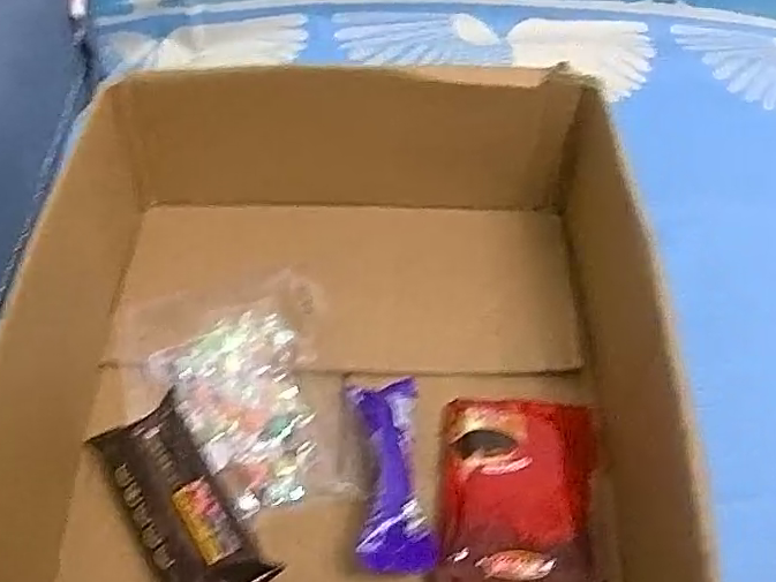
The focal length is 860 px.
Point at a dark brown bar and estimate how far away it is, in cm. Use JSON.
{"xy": [181, 518], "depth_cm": 37.7}
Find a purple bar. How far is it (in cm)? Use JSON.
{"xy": [390, 489], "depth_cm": 36.7}
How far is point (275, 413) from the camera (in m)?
0.422
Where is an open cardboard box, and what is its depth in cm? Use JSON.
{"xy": [643, 280], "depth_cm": 35.6}
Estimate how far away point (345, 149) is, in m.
0.487
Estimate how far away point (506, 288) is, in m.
0.473
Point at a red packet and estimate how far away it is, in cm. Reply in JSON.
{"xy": [519, 494], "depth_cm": 38.6}
